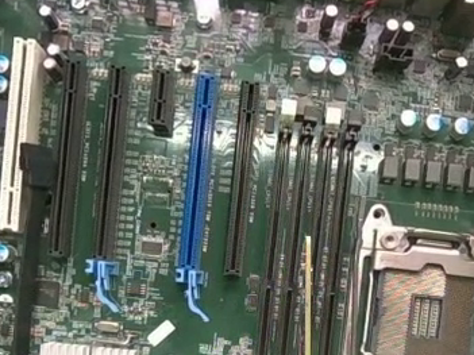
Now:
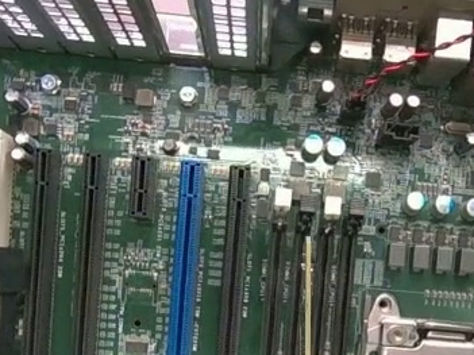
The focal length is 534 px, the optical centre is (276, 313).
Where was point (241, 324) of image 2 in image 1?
[247, 228]
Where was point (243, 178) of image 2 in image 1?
[253, 93]
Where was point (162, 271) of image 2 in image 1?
[177, 178]
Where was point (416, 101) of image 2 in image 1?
[411, 27]
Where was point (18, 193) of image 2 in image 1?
[47, 104]
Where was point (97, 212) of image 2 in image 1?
[120, 119]
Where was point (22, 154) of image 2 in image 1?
[53, 64]
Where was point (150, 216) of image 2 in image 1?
[168, 126]
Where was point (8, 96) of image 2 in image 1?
[42, 11]
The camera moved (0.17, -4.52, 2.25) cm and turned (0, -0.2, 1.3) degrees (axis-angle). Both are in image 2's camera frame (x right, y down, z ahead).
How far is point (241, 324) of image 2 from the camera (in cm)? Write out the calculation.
Same point in image 1: (247, 228)
Lens distortion: small
Without the rotation = (247, 228) rotated by (0, 0.2, -1.3) degrees = (247, 229)
Parallax in y = 229 − 324 = -95 px
Pixels from centre = 229 − 313 = -84 px
Depth = (focal length × move down − pixels from centre × move ahead) / parallax = (534 × (-4.52) − (-84) × 2.25) / (-95) = (-2413.68 − (-189)) / (-95) = -2224.68 / (-95) = 23.4 cm
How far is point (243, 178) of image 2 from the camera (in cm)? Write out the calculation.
Same point in image 1: (253, 93)
Lens distortion: small
Without the rotation = (253, 93) rotated by (0, 0.2, -1.3) degrees = (250, 94)
Parallax in y = 94 − 178 = -84 px
Pixels from centre = 94 − 313 = -219 px
Depth = (focal length × move down − pixels from centre × move ahead) / parallax = (534 × (-4.52) − (-219) × 2.25) / (-84) = (-2413.68 − (-492.75)) / (-84) = -1920.93 / (-84) = 22.9 cm
